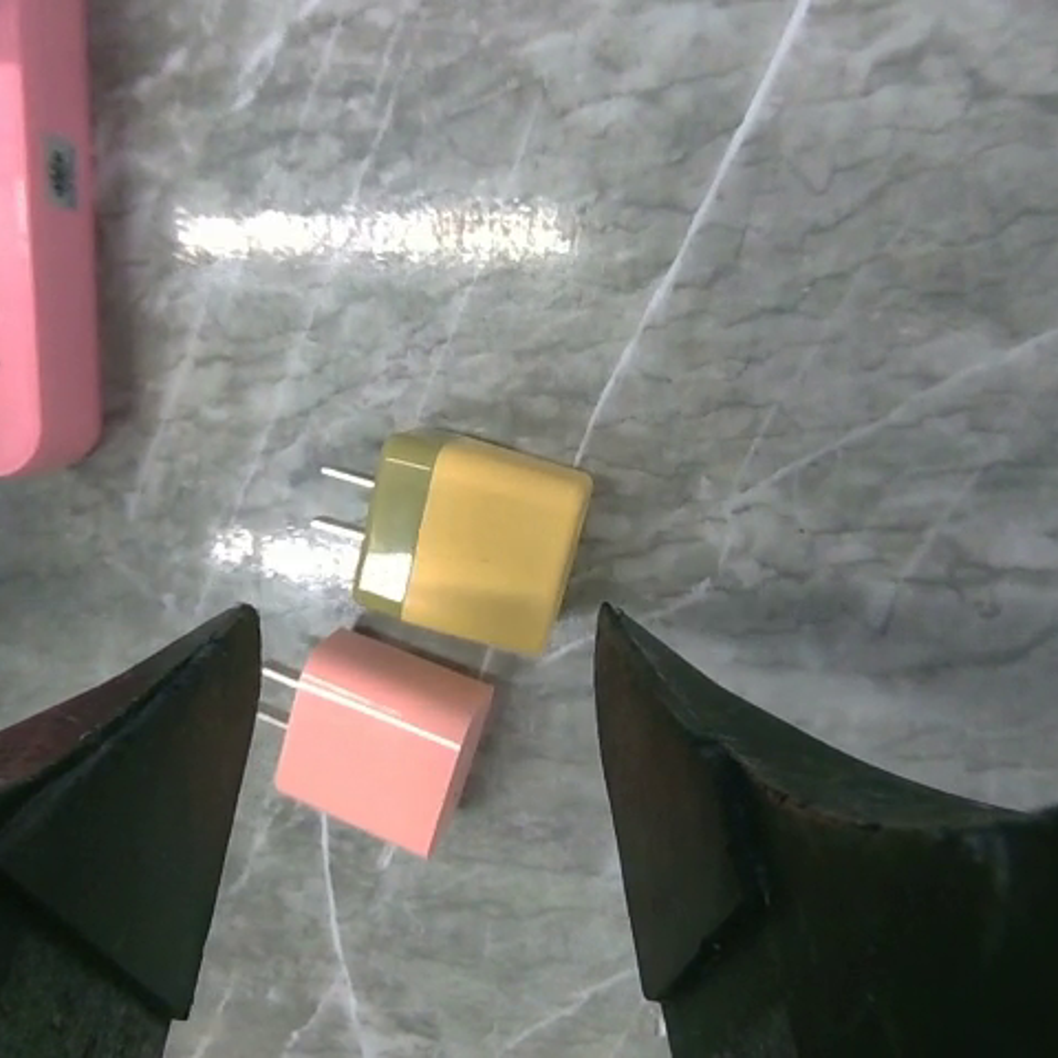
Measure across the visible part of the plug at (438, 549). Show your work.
Actual size ≈ 4.2 cm
Opposite edges: (418, 623), (471, 437)
Size in the image = √((471 - 418)² + (623 - 437)²) = 193 px
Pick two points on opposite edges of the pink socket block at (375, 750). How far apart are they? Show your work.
Actual size ≈ 4.2 cm
Opposite edges: (348, 820), (412, 656)
Size in the image = √((412 - 348)² + (820 - 656)²) = 176 px
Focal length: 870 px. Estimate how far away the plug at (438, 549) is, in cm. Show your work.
Distance = focal length · actual size / size in the image = 870 · 4.2 / 193 = 18.9 cm
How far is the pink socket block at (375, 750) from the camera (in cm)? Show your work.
Distance = focal length · actual size / size in the image = 870 · 4.2 / 176 = 20.8 cm
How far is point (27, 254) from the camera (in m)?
0.199
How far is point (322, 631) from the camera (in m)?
0.230
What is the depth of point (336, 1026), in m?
0.255
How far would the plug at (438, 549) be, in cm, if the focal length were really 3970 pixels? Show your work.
Distance = focal length · actual size / size in the image = 3970 · 4.2 / 193 = 86.4 cm
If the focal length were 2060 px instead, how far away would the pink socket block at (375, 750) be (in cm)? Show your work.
Distance = focal length · actual size / size in the image = 2060 · 4.2 / 176 = 49.2 cm
